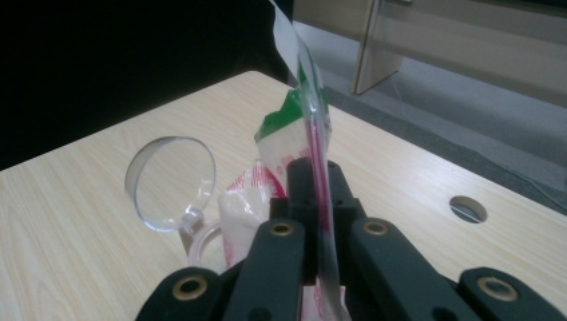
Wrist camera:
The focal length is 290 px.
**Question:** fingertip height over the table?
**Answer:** About 0.240 m

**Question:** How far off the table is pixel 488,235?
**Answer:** About 0.000 m

